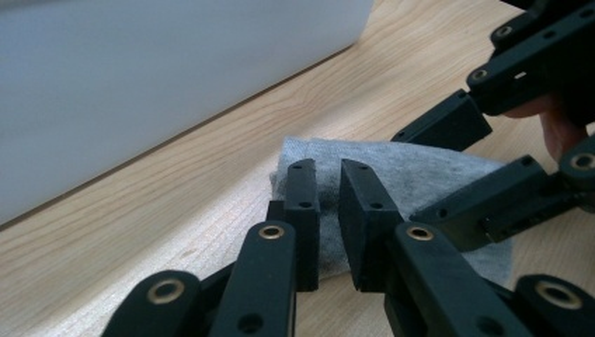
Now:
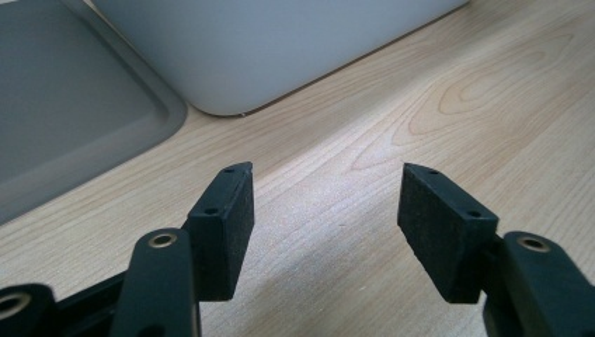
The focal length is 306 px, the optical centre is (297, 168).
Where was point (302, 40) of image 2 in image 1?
[15, 141]
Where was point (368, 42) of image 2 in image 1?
[192, 113]
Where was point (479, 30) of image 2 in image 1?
[362, 82]
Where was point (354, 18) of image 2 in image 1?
[138, 93]
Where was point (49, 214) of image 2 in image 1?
out of view
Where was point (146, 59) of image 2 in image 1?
out of view
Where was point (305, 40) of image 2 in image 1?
[23, 140]
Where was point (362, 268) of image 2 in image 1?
out of view
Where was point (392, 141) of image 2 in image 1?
hidden
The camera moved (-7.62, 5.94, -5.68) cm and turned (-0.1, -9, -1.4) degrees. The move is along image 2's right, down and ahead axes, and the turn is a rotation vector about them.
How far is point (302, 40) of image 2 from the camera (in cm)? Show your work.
In image 1: (15, 141)
Lens distortion: small
Without the rotation = (15, 141) rotated by (0.1, 9, 1.4) degrees = (94, 138)
Shift in x = 94 - 302 = -208 px
Pixels from centre = 94 - 297 = -203 px
Depth = (focal length * move right - pixels from centre * move ahead) / shift = (306 * (-7.62) - (-203) * (-5.68)) / (-208) = (-2331.72 - 1153.04) / (-208) = -3484.76 / (-208) = 16.8 cm
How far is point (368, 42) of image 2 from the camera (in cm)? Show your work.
In image 1: (192, 113)
Lens distortion: small
Without the rotation = (192, 113) rotated by (0.1, 9, 1.4) degrees = (245, 113)
Shift in x = 245 - 368 = -123 px
Pixels from centre = 245 - 297 = -52 px
Depth = (focal length * move right - pixels from centre * move ahead) / shift = (306 * (-7.62) - (-52) * (-5.68)) / (-123) = (-2331.72 - 295.36) / (-123) = -2627.08 / (-123) = 21.4 cm
